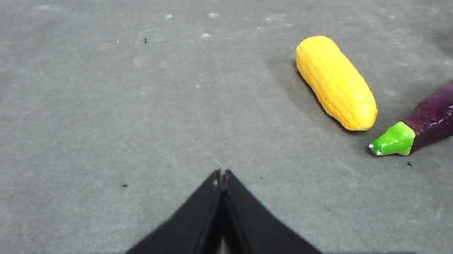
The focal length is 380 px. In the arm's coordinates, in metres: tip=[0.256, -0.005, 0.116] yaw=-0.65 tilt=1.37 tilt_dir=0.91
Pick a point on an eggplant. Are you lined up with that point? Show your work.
Eggplant: pixel (452, 106)
Going straight down, the gripper lands: below the image
Error right in the image: about 0.191 m
Error up in the image: about 0.164 m
Image right, in the arm's axes = (cos(yaw), sin(yaw)) = (cos(-0.65), sin(-0.65)) = (0.796, -0.605)
Image up, in the arm's axes = (-sin(yaw), cos(yaw)) = (0.605, 0.796)
Move = error right * image right + error up * image up = 0.191 * (0.796, -0.605) + 0.164 * (0.605, 0.796) = (0.251, 0.015) m
Target = tip + move = (0.256, -0.005) + (0.251, 0.015) = (0.507, 0.010) m
Length of the move = sqrt(0.251^2 + 0.015^2) = 0.251 m
Lined up (within 0.02 m)? 0.251 >= 0.02, so no
